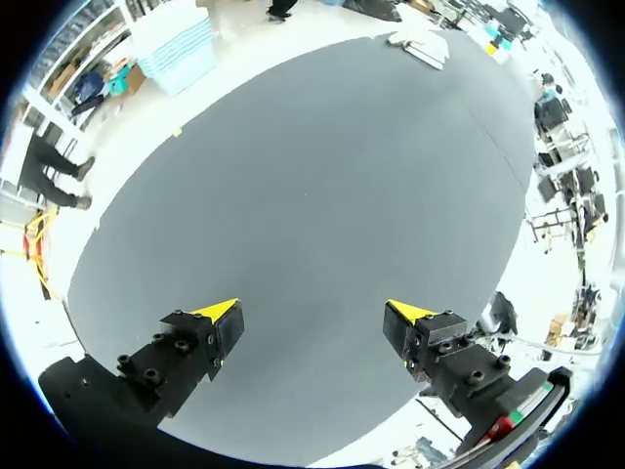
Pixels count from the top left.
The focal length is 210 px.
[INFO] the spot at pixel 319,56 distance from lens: 14.2 inches
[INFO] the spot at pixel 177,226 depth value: 11.2 inches
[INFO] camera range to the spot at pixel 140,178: 11.4 inches
